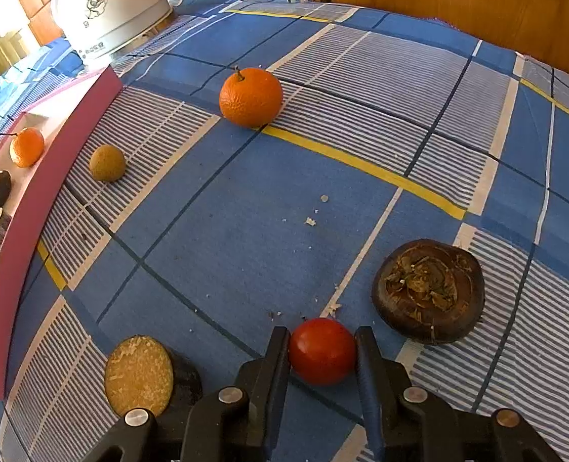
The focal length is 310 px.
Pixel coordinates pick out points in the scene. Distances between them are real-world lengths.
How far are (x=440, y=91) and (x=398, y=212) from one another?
0.11 m

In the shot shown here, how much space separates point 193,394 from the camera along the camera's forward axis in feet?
0.36

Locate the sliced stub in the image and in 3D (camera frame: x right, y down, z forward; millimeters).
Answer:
[141, 375], at (-57, 54, 101)

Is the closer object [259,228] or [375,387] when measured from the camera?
[375,387]

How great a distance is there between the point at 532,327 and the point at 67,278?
0.26 meters

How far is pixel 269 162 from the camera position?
0.17 metres

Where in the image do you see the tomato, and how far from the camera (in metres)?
(322, 351), 0.101 metres

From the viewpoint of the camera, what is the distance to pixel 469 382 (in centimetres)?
10.0

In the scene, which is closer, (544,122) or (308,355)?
(308,355)

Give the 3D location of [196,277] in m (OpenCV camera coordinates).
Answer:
(-0.043, 0.022, 0.147)

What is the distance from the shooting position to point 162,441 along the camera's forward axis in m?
0.06

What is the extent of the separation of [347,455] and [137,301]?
0.403 feet

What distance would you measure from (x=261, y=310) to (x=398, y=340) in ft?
0.20

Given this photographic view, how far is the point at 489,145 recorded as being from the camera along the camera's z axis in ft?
0.50

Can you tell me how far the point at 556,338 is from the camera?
9.7 centimetres

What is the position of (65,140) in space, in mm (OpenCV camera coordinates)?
(-180, -76, 200)

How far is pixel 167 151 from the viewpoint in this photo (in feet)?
0.65

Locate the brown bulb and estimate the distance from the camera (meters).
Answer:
(430, 292), 0.103 meters

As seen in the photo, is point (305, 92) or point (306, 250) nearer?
point (306, 250)

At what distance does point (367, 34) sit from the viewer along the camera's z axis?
23.4cm
